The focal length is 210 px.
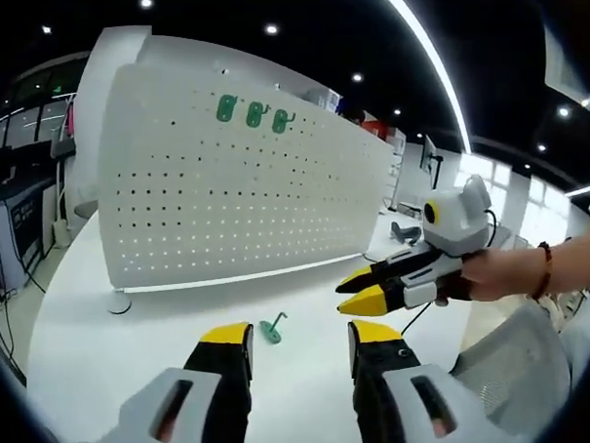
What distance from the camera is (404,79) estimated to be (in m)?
2.518

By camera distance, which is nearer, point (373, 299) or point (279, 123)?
point (373, 299)

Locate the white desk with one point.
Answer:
(97, 340)

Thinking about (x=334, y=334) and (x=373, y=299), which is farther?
(x=334, y=334)

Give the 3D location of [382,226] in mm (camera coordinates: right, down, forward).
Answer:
(521, 30, 1149)

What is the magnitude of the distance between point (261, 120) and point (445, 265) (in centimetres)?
33.5

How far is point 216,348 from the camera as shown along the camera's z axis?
0.230 ft

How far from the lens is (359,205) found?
0.560 meters

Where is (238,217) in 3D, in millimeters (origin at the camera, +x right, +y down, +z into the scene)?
(-101, -8, 358)

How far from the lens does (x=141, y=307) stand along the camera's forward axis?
9.70 inches

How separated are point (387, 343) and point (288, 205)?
14.12 inches

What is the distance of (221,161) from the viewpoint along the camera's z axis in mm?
305

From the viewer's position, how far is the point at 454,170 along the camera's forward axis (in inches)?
165.55

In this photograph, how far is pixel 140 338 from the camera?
193 mm

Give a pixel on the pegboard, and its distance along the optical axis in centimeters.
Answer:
(243,183), 34.1 centimeters

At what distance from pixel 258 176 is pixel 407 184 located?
5.447 m

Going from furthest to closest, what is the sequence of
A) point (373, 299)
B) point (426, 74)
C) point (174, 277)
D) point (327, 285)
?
point (426, 74) → point (327, 285) → point (174, 277) → point (373, 299)

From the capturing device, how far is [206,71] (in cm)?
23.1

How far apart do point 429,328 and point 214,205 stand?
1.595 feet
